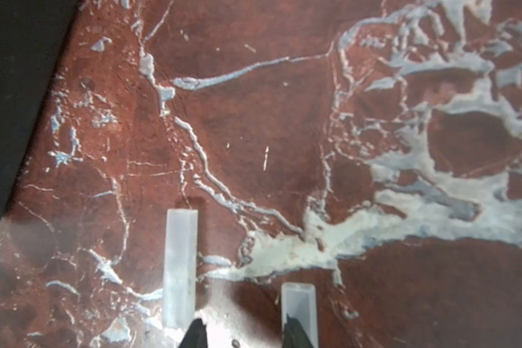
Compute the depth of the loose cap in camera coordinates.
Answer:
10.8 cm
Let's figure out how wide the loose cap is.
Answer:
1.2 cm
